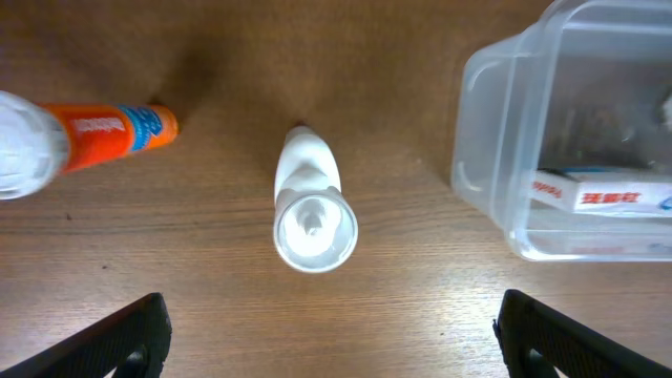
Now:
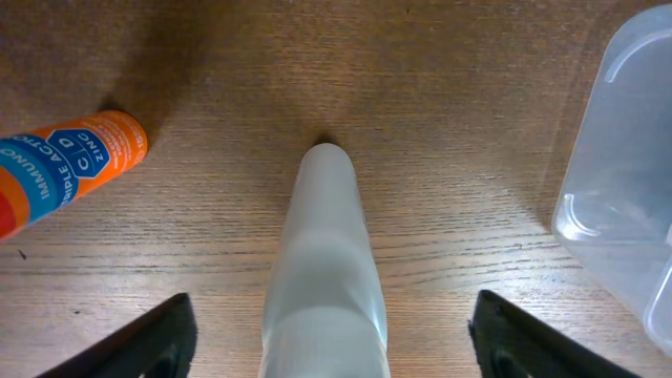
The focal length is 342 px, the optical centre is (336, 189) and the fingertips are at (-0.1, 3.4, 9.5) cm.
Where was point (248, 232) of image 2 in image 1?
[245, 194]
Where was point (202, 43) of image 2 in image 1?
[220, 63]
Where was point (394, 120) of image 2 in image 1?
[344, 113]
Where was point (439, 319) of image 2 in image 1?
[385, 262]
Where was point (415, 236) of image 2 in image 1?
[362, 195]
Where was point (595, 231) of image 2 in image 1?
[479, 187]
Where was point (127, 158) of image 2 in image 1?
[169, 133]
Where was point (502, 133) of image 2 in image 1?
[413, 123]
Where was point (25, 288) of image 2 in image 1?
[65, 246]
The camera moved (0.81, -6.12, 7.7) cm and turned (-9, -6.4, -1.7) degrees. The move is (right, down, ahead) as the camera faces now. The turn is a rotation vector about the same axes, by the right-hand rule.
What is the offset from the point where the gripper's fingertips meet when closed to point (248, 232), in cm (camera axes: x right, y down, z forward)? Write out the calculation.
Same point in image 1: (245, 194)
Lens distortion: small
Without the rotation = (245, 194) rotated by (9, 6.4, 1.7) degrees = (285, 138)
Shift in y = 138 - 232 = -94 px
Pixels from centre = 138 - 189 = -51 px
Depth = (focal length × move down - pixels from centre × move ahead) / shift = (342 × (-6.12) - (-51) × 7.7) / (-94) = (-2093.04 - (-392.7)) / (-94) = -1700.34 / (-94) = 18.1 cm
Right of the camera = (x - centre x) × depth / focal length = (248 - 336) × 18.1 / 342 = -4.7 cm
Down from the camera = (y - centre y) × depth / focal length = (232 - 189) × 18.1 / 342 = 2.3 cm
Offset = (right, down, depth) - fingertips = (-4.7, 2.3, 18.1) - (-0.1, 3.4, 9.5) = (-4.6, -1.1, 8.6) cm
Would the fingertips close on that exact spot? no
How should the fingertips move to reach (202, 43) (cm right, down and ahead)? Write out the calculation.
Same point in image 1: (220, 63)
Lens distortion: small
Without the rotation = (220, 63) rotated by (9, 6.4, 1.7) degrees = (259, 0)
Shift in x = 259 - 202 = 57 px
Pixels from centre = 259 - 336 = -77 px
Depth = (focal length × move right - pixels from centre × move ahead) / shift = (342 × 0.81 - (-77) × 7.7) / 57 = (277.02 - (-592.9)) / 57 = 869.92 / 57 = 15.3 cm
Right of the camera = (x - centre x) × depth / focal length = (202 - 336) × 15.3 / 342 = -6.0 cm
Down from the camera = (y - centre y) × depth / focal length = (43 - 189) × 15.3 / 342 = -6.5 cm
Offset = (right, down, depth) - fingertips = (-6.0, -6.5, 15.3) - (-0.1, 3.4, 9.5) = (-5.9, -9.9, 5.8) cm
Would the fingertips close on that exact spot? no
